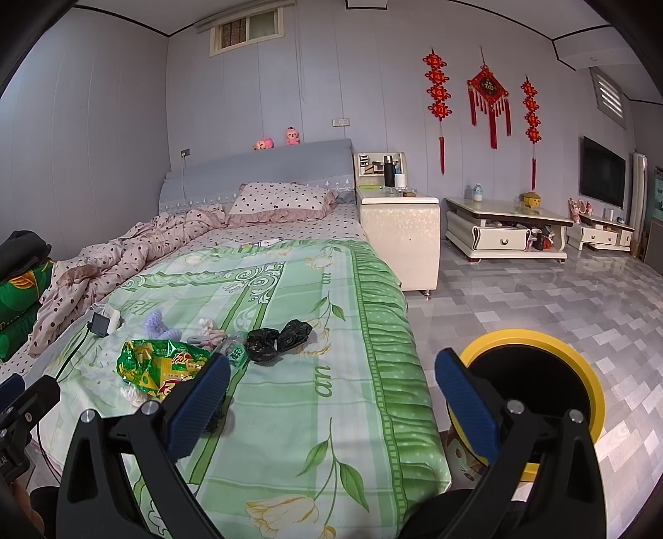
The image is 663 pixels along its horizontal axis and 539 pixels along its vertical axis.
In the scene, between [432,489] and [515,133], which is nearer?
[432,489]

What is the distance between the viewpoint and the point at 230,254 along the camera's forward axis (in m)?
0.984

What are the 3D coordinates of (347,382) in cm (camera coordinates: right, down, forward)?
(2.4, 14.1, 34.3)

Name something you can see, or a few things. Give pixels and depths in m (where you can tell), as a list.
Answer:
- red wall hanging [488, 89]
- green bedspread [332, 415]: 0.290 m

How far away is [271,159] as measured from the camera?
81.00 inches

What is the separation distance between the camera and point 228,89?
1912 mm

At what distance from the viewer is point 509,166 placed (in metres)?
2.063

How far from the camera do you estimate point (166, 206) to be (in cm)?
211.6

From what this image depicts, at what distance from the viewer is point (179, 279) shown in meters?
0.796

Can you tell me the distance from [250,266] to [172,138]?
2.539 metres

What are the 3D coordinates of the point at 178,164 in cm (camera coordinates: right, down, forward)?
(-172.2, -132.8, 227.0)

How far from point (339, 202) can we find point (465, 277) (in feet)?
3.783

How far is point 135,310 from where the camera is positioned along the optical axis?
61.8 centimetres

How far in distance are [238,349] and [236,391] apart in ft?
0.306

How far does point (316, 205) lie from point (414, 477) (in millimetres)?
1658

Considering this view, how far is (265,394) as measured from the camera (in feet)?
1.101

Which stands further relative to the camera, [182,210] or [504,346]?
[182,210]

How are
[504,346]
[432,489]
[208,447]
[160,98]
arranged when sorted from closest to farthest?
1. [432,489]
2. [208,447]
3. [504,346]
4. [160,98]
